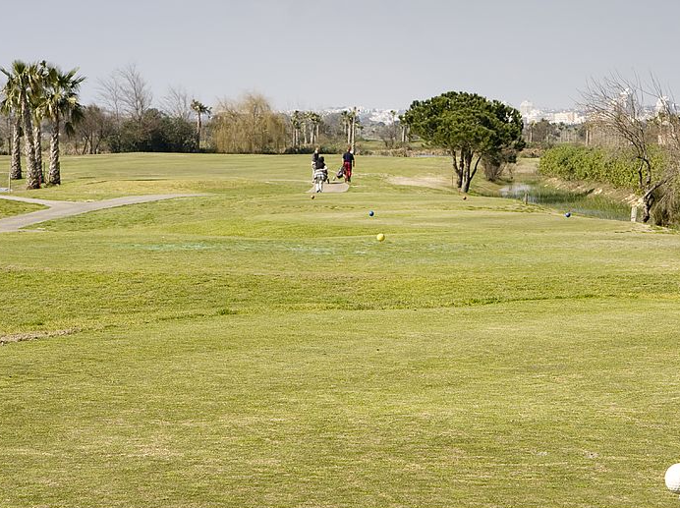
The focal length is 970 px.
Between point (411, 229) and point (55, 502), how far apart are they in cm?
3082

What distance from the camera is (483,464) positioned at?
8.24 metres

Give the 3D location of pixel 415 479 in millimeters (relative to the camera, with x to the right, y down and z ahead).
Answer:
(604, 1807, 7774)

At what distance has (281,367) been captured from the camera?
1307 centimetres

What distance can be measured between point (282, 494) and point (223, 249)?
76.4 ft

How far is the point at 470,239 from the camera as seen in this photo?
108 feet

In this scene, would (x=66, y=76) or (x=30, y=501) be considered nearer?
(x=30, y=501)

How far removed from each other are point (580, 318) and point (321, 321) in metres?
4.69

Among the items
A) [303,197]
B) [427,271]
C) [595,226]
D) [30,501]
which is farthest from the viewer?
[303,197]

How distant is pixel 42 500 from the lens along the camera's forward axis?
7.17 metres

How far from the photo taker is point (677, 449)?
8.61 metres

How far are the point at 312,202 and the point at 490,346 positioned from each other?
3859 centimetres

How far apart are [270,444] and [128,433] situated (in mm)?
1526

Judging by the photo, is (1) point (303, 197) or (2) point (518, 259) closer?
(2) point (518, 259)

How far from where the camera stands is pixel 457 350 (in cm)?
1435

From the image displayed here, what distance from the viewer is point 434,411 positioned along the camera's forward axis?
10.4 metres

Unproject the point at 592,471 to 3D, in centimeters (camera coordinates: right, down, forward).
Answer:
(207, 179, 793)

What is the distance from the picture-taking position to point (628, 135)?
5814 cm

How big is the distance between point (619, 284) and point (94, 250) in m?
15.5

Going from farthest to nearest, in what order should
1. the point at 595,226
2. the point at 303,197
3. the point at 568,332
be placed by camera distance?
the point at 303,197 > the point at 595,226 > the point at 568,332

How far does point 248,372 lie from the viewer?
12787mm

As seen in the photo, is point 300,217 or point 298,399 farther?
point 300,217

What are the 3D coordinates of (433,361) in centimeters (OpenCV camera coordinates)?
(132, 151, 1361)
